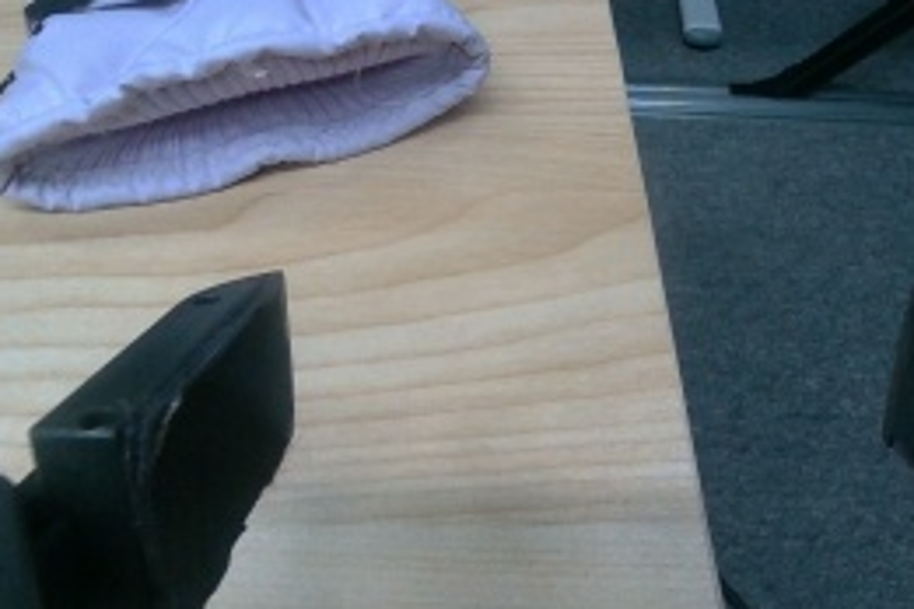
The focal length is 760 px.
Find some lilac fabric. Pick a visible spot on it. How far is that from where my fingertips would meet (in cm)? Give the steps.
Where the fingertips would meet: at (573, 327), depth ~ 11.2 cm
Lilac fabric: at (264, 47), depth ~ 17.0 cm
Forward = object depth - fingertip depth = 17.0 - 11.2 = 5.8 cm
Right of the fingertips ~ -6.5 cm
Down from the fingertips ~ -5.9 cm
Total distance = sqrt(forward**2 + right**2 + down**2) = sqrt(5.8**2 + (-6.5)**2 + (-5.9)**2) = 10.5 cm
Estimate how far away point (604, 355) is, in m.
0.152
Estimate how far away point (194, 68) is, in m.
0.167
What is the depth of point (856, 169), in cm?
118.2
